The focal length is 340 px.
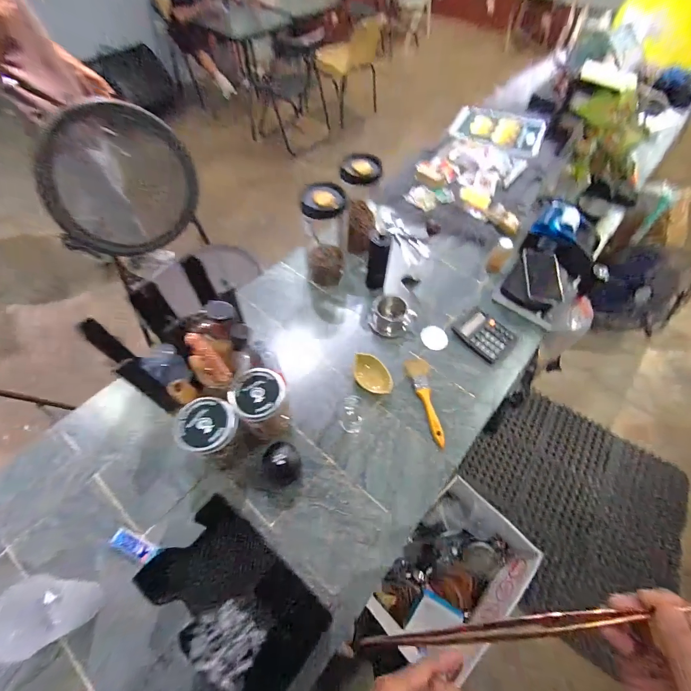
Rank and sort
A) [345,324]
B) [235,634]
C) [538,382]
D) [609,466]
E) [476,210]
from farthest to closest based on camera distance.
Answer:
1. [538,382]
2. [609,466]
3. [476,210]
4. [345,324]
5. [235,634]

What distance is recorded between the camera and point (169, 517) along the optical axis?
1.945 ft

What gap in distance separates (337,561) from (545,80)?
6.146 feet

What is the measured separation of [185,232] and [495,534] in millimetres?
1399

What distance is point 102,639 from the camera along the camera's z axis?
0.492 m

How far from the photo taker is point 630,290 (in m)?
2.040

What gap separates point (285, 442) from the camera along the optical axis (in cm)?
63.7

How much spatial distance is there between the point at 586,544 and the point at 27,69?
119.35 inches

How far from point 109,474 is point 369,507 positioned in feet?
1.564

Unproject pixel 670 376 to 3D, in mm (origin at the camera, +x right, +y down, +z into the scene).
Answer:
(1941, 183, 2023)

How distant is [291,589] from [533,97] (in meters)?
1.850

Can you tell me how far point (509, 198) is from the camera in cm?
109.5

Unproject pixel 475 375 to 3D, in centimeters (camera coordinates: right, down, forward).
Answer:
(29.0, 6.7, 75.2)

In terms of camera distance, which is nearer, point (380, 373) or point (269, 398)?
point (269, 398)

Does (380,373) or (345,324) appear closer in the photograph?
(380,373)

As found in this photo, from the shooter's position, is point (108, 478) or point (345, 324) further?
point (345, 324)

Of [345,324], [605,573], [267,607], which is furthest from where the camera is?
[605,573]

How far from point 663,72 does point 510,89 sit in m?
0.669

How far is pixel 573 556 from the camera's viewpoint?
143.3cm

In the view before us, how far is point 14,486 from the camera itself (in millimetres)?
589

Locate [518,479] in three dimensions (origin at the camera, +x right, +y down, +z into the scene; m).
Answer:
(0.816, 0.633, 1.598)

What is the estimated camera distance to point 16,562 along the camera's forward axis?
1.802 ft

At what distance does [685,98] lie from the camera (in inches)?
59.85
